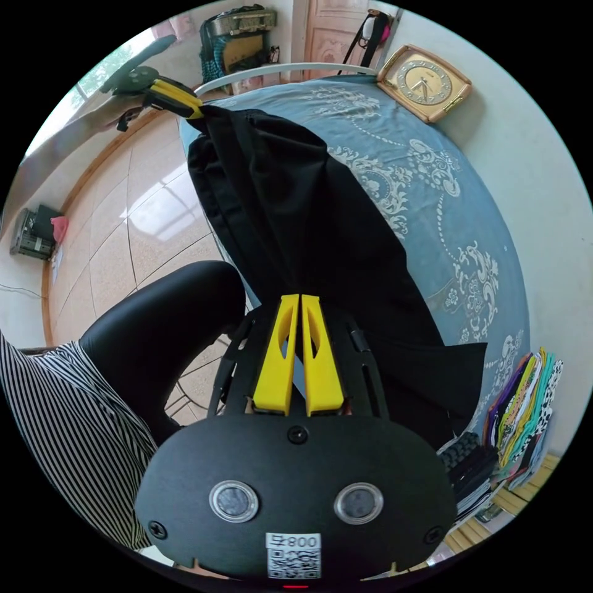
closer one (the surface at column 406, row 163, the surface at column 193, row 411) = surface at column 406, row 163
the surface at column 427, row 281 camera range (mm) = 407
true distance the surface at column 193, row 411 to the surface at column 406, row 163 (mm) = 1940
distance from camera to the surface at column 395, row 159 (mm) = 430
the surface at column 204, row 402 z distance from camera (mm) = 1086
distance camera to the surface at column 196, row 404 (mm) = 1078
